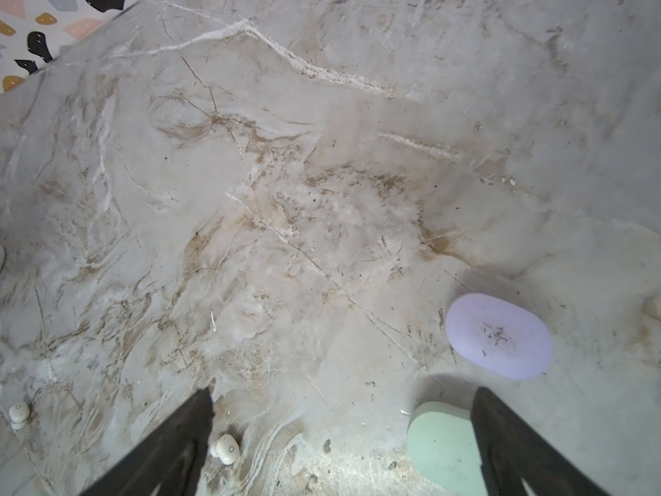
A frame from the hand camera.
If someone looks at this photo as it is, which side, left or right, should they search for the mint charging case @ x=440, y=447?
right
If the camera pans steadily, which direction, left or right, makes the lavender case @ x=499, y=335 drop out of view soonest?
left
